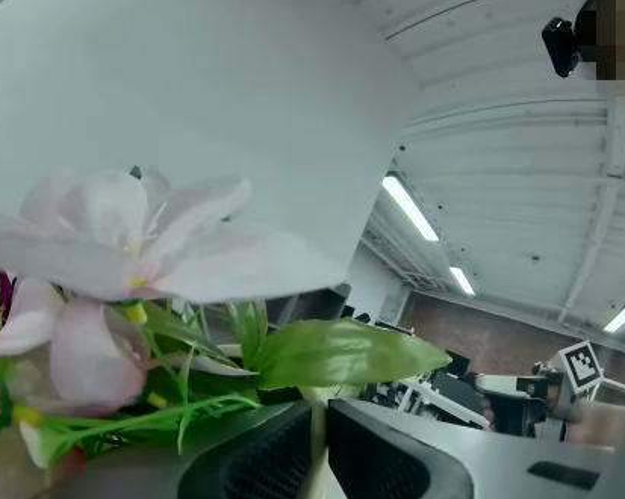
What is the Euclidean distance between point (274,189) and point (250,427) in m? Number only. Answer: 0.886
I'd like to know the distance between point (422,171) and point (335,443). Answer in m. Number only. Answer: 2.797
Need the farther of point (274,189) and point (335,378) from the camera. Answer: point (274,189)
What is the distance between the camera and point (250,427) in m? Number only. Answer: 0.070
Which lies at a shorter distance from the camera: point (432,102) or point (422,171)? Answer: point (432,102)
